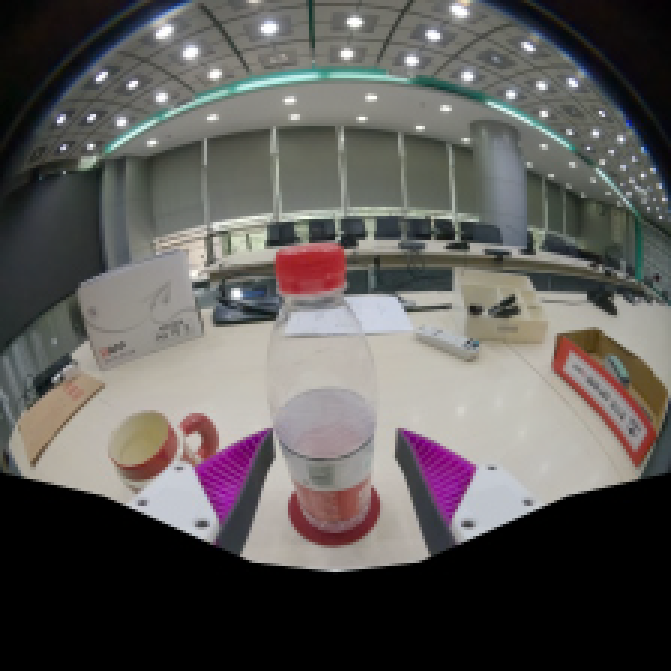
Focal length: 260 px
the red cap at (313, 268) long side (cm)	2.9
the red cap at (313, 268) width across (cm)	2.0
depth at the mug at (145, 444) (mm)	165
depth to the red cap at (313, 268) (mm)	105
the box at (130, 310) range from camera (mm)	451
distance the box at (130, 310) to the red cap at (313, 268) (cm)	57.6
